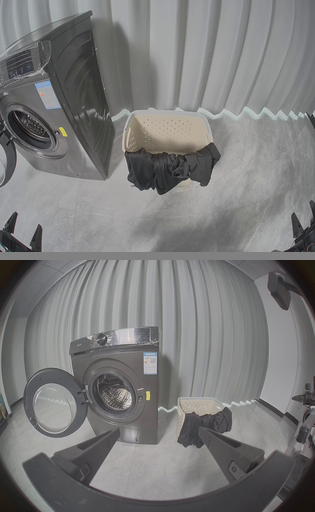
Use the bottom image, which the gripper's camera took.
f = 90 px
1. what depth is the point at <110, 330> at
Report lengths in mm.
Approximately 826 mm.
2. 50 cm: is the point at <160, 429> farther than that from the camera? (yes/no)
Yes.
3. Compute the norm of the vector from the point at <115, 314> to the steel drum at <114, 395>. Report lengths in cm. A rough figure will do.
Approximately 92 cm.
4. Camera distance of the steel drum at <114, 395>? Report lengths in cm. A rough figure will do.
Approximately 79 cm.
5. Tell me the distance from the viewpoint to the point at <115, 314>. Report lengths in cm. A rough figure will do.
Approximately 74 cm.
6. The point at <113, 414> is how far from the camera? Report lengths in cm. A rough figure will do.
Approximately 54 cm.
